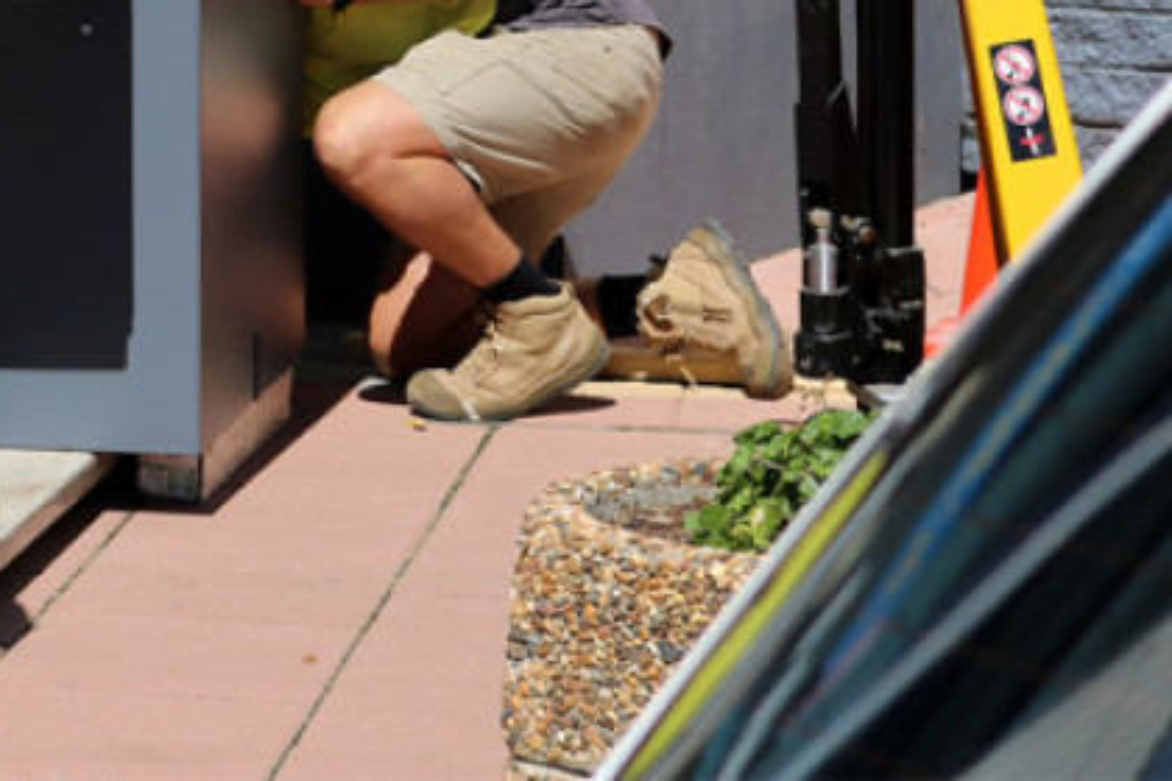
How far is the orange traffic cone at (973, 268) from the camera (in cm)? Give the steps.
Edge pixels: (986, 179), (925, 359)
Actual size ~ 28.8 cm
Apparent size = sqrt((986 - 925)**2 + (359 - 179)**2) = 190 px
Focal length ~ 6930 px
Distance = focal length * actual size / apparent size = 6930 * 28.8 / 190 = 1050.4 cm
